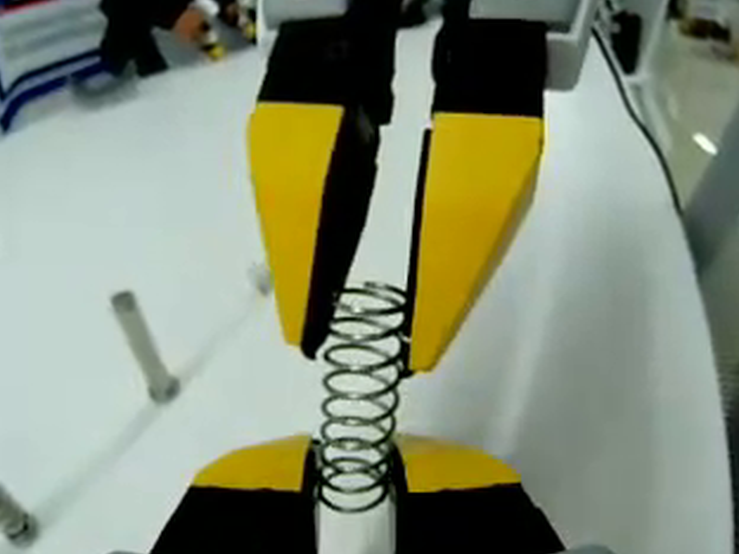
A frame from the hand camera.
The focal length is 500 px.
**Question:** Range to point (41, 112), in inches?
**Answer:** 75.7

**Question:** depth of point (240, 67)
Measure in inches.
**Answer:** 42.9

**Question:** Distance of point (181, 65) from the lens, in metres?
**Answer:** 1.332

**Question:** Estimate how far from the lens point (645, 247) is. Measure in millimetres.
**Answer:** 285

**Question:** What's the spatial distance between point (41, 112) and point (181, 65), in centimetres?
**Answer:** 116.1

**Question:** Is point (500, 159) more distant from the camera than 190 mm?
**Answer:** no

